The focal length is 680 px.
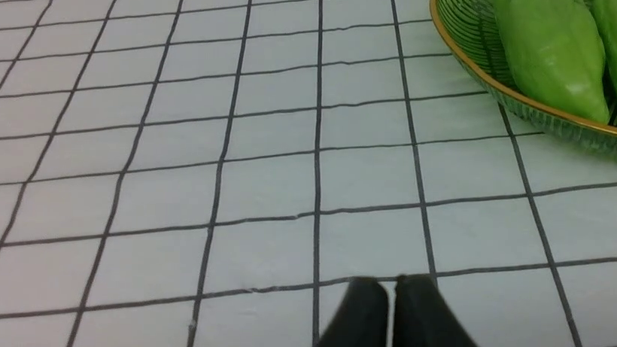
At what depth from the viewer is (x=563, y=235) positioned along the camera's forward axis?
0.275 meters

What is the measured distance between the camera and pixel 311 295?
0.273m

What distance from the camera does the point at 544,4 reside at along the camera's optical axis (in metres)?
0.322

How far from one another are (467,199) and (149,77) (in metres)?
0.207

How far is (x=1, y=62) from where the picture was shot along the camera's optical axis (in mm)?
442

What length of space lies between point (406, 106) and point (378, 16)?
0.314 feet

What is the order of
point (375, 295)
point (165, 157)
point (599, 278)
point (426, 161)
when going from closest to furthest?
point (375, 295) < point (599, 278) < point (426, 161) < point (165, 157)

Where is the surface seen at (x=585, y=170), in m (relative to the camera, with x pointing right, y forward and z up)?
(0.125, 0.299, 0.001)

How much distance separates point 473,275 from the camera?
268 mm

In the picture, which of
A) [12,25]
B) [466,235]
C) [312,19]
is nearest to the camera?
[466,235]

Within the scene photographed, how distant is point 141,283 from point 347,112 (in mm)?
134

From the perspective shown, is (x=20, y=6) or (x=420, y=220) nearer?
(x=420, y=220)

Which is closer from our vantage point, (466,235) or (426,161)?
(466,235)

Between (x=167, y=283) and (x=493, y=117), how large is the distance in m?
0.175

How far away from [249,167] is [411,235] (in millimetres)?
91

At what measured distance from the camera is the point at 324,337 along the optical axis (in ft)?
0.308

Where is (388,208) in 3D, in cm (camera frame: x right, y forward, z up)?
(3.6, 30.1, -1.6)

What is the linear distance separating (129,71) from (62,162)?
80 mm

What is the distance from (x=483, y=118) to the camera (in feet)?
1.105

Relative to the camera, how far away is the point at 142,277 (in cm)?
29.4

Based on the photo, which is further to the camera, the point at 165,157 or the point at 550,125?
the point at 165,157

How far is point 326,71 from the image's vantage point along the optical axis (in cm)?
38.7

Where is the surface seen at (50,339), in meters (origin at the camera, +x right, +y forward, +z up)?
(-0.099, 0.278, -0.064)
